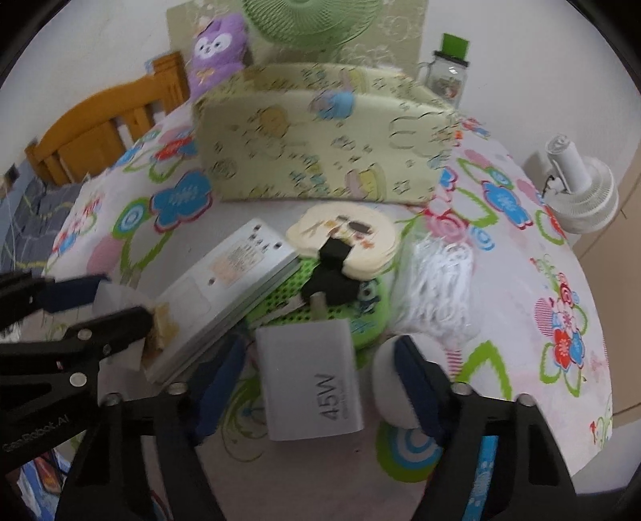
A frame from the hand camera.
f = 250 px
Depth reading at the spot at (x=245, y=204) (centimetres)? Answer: 20.7 cm
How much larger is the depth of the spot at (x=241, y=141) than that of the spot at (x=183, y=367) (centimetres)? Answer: 2.8 cm
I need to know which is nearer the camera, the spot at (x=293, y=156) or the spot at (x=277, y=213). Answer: the spot at (x=293, y=156)
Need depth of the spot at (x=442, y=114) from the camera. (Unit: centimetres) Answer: 13.1 cm
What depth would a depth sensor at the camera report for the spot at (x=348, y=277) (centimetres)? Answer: 15.0 cm
